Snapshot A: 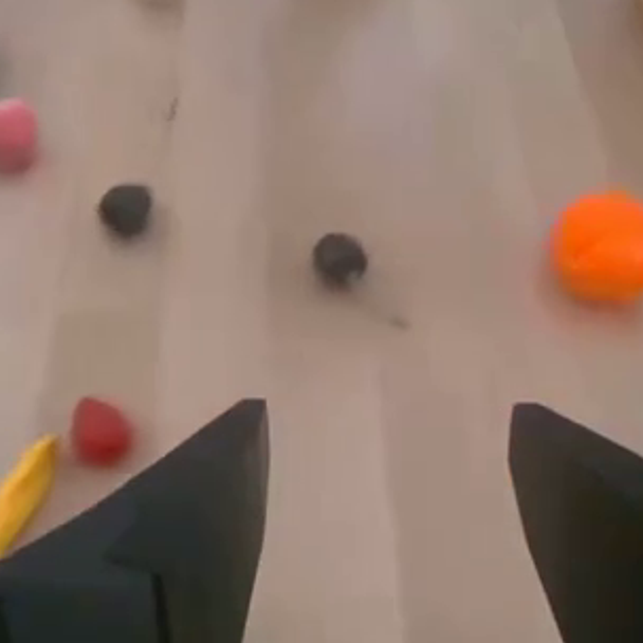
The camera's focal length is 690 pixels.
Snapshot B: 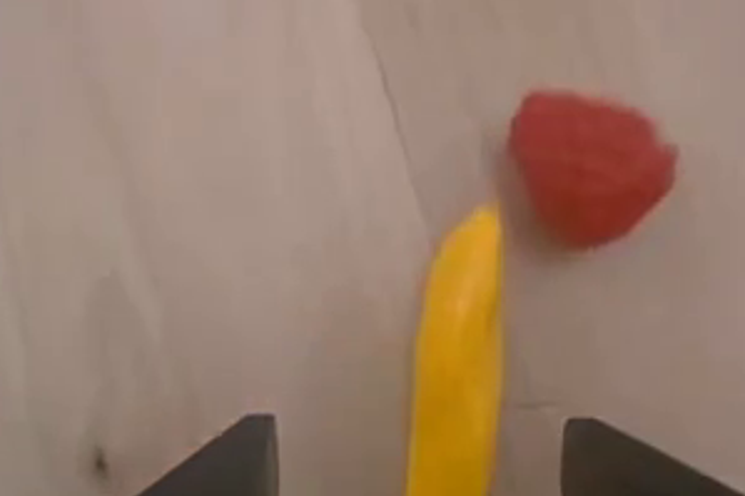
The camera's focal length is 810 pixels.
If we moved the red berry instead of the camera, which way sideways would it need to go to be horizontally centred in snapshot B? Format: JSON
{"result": "left"}
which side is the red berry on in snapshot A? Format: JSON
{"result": "left"}
